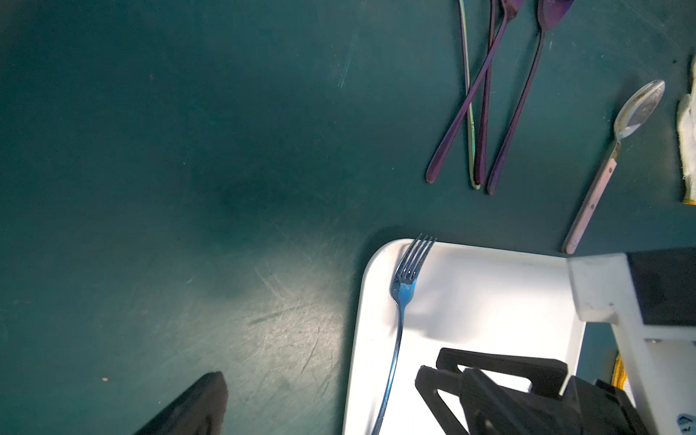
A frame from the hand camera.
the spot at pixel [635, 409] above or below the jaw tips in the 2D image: Below.
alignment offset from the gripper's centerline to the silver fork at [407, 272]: 5.1 cm right and 3.7 cm down.
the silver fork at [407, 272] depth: 20.1 cm.
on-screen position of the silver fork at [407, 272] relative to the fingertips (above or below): Above.
